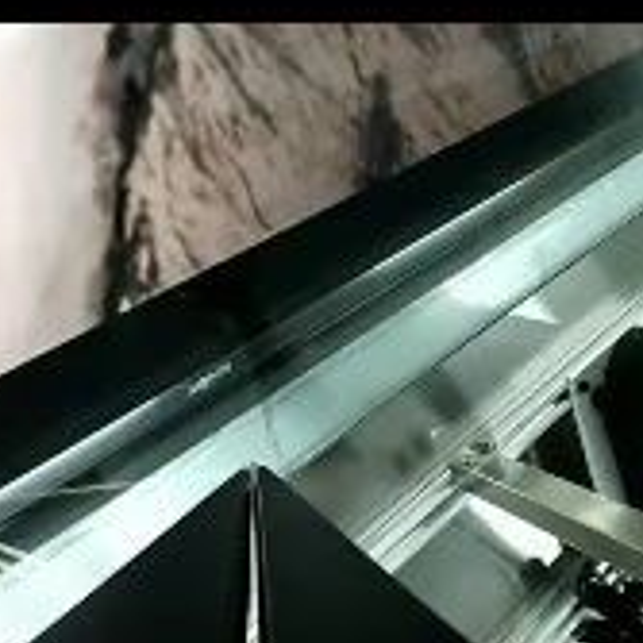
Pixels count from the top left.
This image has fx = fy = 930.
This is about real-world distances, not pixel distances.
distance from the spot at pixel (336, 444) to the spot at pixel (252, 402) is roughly 2.4 inches
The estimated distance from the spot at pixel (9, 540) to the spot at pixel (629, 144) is 21.2 inches.
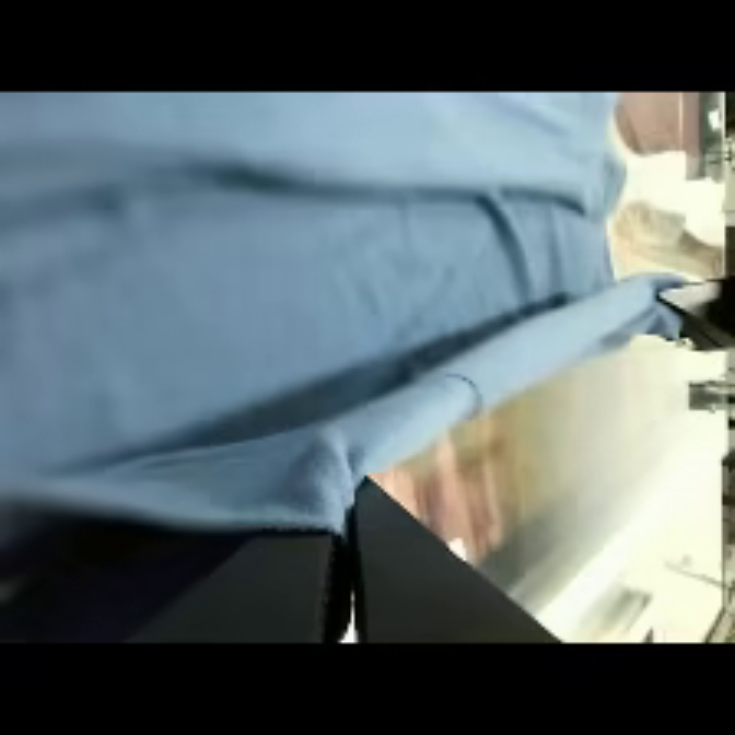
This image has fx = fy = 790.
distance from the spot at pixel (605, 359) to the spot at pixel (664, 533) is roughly 11.2 inches
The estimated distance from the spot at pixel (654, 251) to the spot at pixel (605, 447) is 9.0 inches.
